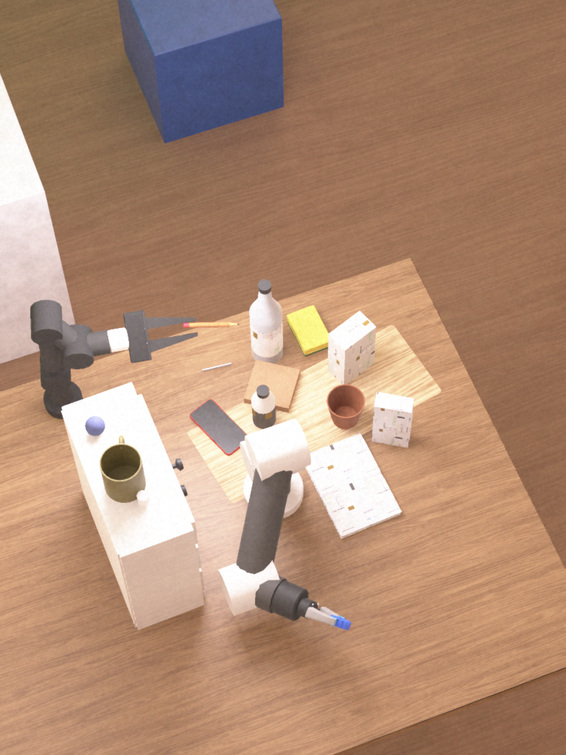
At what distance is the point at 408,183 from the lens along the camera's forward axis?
5.416m

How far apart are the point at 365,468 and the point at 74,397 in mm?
710

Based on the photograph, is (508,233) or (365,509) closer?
(365,509)

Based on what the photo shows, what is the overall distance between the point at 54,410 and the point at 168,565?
2.078 ft

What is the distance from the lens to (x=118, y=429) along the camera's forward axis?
3.542 meters

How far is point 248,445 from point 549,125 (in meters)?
2.330

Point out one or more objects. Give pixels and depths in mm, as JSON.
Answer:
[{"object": "pen", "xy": [208, 324], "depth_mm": 3793}]

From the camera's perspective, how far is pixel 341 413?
13.137ft

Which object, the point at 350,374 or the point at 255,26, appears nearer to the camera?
the point at 350,374

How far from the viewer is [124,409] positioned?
11.696 ft

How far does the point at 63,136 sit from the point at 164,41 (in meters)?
0.570

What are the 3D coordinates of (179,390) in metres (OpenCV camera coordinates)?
(-0.248, 0.031, 4.047)

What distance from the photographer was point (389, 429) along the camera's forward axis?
390.1 cm

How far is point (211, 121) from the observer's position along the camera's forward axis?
5494 millimetres

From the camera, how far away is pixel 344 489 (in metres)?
3.897

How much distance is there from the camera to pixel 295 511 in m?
3.880

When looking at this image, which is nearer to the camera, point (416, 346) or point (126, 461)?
point (126, 461)

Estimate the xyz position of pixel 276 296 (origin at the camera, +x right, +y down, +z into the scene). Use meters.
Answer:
(-0.019, -0.251, 5.213)
